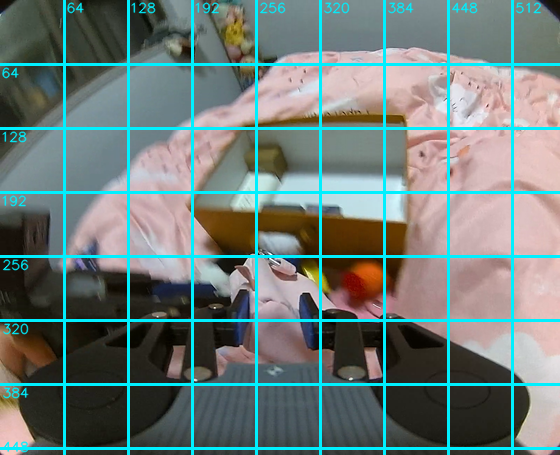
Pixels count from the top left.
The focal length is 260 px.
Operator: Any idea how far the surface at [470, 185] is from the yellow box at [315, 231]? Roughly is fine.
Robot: 190 millimeters
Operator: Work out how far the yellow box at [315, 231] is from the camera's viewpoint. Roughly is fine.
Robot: 307 millimeters
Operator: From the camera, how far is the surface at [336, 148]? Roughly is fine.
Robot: 447 millimeters
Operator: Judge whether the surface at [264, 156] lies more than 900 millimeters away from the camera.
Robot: Nope
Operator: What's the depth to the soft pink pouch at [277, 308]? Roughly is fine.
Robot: 128 millimeters
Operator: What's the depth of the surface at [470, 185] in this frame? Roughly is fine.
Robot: 219 millimeters
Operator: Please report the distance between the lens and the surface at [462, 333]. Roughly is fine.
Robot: 146 millimeters
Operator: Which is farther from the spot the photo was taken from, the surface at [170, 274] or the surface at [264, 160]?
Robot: The surface at [264, 160]
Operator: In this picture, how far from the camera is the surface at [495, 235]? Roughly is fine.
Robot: 170 millimeters
